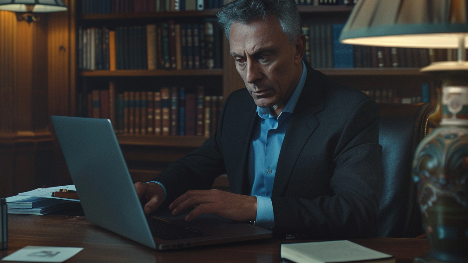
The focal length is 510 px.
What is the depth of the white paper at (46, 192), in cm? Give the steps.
Opposite edges: (18, 195), (75, 189)
Real size ≈ 15.8 cm
Size in the image = sqrt((75 - 18)^2 + (195 - 189)^2) = 57 px
Distance = focal length * real size / size in the image = 510 * 15.8 / 57 = 141.4 cm
